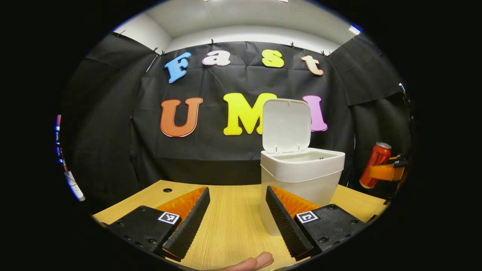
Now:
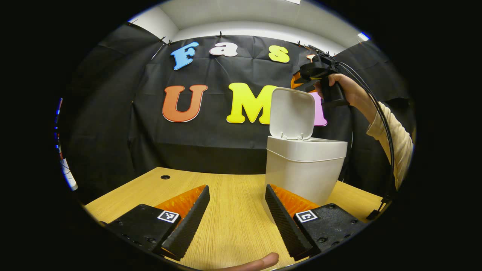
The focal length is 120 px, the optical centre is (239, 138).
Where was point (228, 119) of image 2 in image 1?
[225, 132]
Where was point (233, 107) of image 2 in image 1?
[229, 118]
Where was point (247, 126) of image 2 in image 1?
[245, 138]
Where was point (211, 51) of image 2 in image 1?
[203, 61]
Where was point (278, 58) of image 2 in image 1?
[272, 63]
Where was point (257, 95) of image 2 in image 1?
[253, 104]
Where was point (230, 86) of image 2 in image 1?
[225, 97]
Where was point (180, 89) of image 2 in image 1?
[176, 103]
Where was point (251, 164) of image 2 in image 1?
[250, 175]
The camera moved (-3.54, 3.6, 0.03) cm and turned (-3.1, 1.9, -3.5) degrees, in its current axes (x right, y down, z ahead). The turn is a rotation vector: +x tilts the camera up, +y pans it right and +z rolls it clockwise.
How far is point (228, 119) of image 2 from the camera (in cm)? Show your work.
Same point in image 1: (225, 132)
Lens distortion: small
Corrected for the turn = (225, 132) rotated by (3.1, -1.9, 3.5) degrees = (221, 124)
Parallax in x = 221 - 228 = -7 px, too small to triangulate
Depth by eye ~ 66.4 cm
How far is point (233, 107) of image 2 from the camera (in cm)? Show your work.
Same point in image 1: (229, 118)
Lens distortion: too large to triangulate
Depth by eye ~ 66.9 cm
